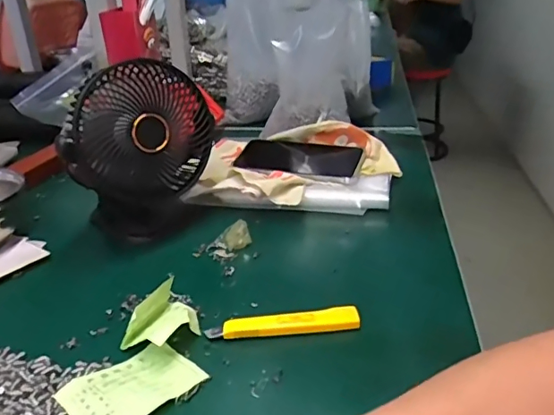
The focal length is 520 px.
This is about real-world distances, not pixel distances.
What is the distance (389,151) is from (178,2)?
1.666 feet

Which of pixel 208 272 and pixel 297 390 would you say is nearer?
pixel 297 390

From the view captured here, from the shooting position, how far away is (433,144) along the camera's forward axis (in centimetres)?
277.8

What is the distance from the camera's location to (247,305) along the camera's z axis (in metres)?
0.474

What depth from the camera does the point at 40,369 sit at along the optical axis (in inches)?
15.98

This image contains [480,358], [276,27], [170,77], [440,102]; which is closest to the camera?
[480,358]

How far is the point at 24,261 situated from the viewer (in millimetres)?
543

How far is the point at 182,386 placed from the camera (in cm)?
38.6

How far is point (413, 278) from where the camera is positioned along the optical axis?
0.507 meters

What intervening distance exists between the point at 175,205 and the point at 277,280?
16.2 centimetres

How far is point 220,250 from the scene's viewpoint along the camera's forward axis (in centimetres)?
55.1

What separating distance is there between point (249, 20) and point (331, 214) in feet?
1.303

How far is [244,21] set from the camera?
842 mm

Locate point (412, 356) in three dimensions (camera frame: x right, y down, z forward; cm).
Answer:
(10.7, 11.8, 40.8)

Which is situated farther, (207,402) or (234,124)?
(234,124)

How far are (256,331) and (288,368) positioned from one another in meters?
0.044

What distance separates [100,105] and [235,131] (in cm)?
36.6

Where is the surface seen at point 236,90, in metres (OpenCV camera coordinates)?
(-0.069, -0.200, 0.887)

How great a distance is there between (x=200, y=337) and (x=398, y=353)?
0.534 feet

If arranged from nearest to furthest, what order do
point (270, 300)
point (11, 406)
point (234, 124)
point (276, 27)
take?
point (11, 406), point (270, 300), point (276, 27), point (234, 124)

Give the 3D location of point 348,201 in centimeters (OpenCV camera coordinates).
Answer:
(8.4, -0.7, 60.8)

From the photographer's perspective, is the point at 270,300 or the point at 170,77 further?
the point at 170,77

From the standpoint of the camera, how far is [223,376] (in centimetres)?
39.6
